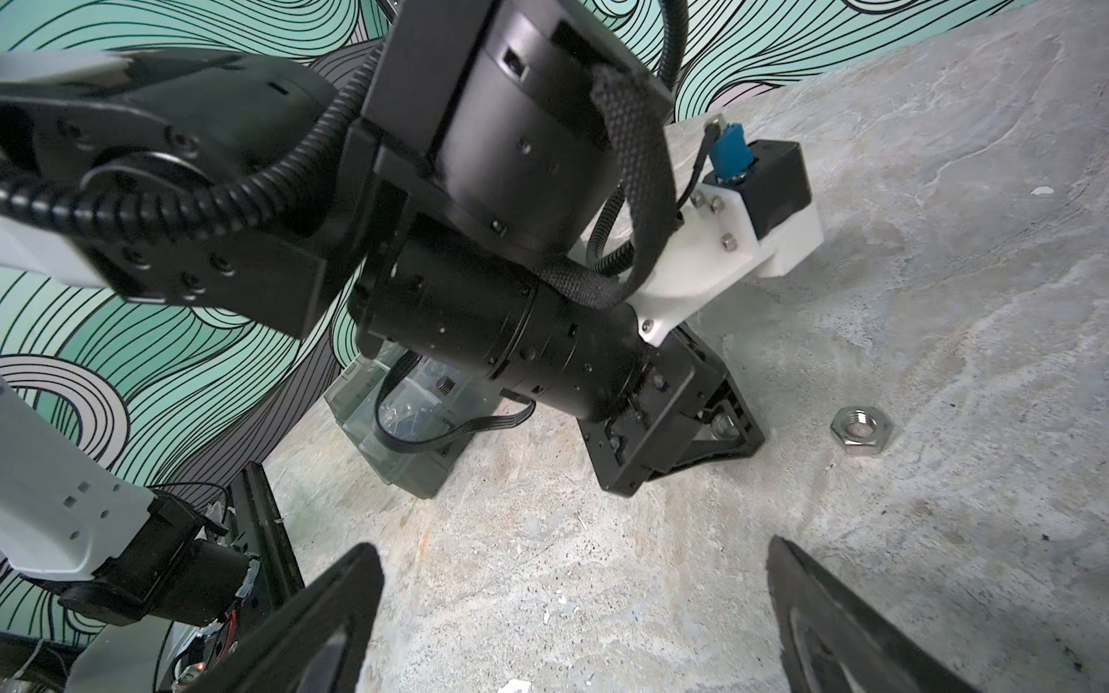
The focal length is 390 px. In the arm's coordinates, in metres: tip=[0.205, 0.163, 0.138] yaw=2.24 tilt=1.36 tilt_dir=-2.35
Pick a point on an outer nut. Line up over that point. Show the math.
Outer nut: pixel (860, 424)
Spot straight below the gripper: (719, 679)
Gap right in the picture ≈ 0.102 m
Gap up in the picture ≈ 0.087 m
Picture right, in the arm's axes = (cos(yaw), sin(yaw)) = (cos(2.24), sin(2.24)) = (-0.620, 0.784)
Picture up, in the arm's axes = (-sin(yaw), cos(yaw)) = (-0.784, -0.620)
Move = gap right × picture right + gap up × picture up = 0.102 × (-0.620, 0.784) + 0.087 × (-0.784, -0.620) = (-0.131, 0.026) m
Goal = tip + move = (0.205, 0.163) + (-0.131, 0.026) = (0.074, 0.189) m
Length of the move = √((-0.131)² + 0.026²) = 0.134 m
Lined up already (within 0.02 m)? 0.134 ≥ 0.02, so no
